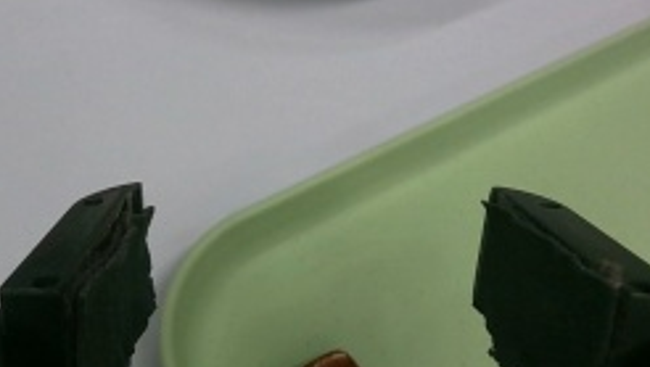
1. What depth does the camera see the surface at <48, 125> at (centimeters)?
Roughly 17.1 cm from the viewpoint.
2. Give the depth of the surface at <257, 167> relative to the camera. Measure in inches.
The depth is 6.6 in.
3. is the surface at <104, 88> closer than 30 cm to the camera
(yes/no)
Yes.
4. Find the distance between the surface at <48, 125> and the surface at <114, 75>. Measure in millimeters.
They're about 28 mm apart.
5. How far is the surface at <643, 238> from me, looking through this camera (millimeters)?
163 mm.
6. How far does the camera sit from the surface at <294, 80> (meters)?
0.192 m or so.
